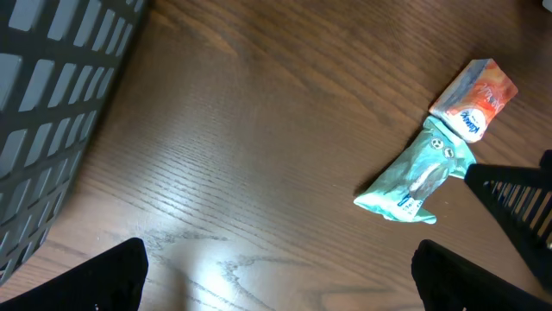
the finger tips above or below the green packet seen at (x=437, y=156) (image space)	below
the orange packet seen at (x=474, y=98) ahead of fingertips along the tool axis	20.5 cm
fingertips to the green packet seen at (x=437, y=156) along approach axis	18.4 cm
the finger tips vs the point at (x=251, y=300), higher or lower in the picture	higher
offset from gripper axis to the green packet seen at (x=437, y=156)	right: 16.3 cm / down: 5.3 cm
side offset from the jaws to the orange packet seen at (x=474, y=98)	right: 19.7 cm
